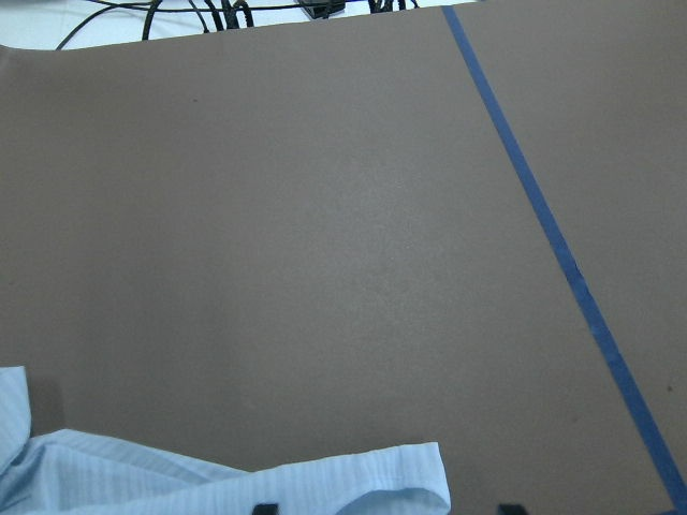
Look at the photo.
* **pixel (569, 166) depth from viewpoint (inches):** 13.2
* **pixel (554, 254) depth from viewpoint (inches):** 11.8
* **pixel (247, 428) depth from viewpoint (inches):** 9.7
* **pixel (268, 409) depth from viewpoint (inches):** 9.9
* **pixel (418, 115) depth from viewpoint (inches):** 14.2
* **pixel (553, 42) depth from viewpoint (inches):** 15.9
